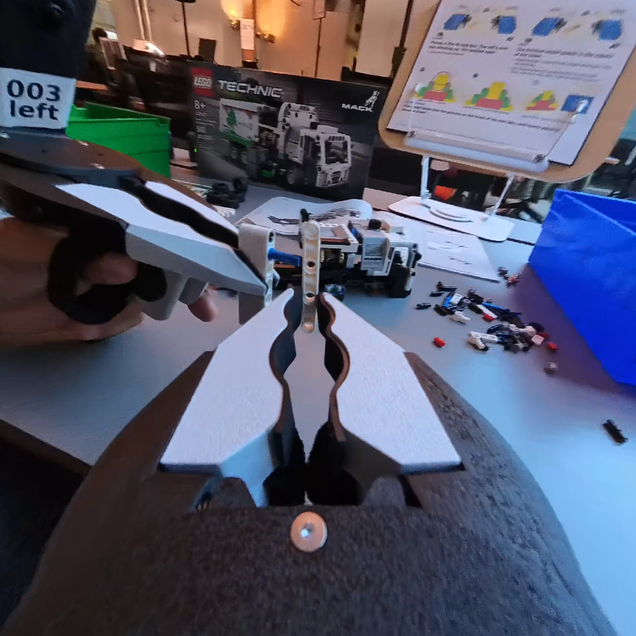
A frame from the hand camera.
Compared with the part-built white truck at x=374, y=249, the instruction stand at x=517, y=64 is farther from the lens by 16.4 cm.
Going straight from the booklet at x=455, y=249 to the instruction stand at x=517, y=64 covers 28.8 cm.
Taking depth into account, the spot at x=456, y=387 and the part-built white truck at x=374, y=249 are 14.9 cm apart.
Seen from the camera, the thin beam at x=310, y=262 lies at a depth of 14.1 cm.
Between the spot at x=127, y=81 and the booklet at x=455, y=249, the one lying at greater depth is the spot at x=127, y=81.
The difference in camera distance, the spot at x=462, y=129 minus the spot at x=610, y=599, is 35.5 cm.
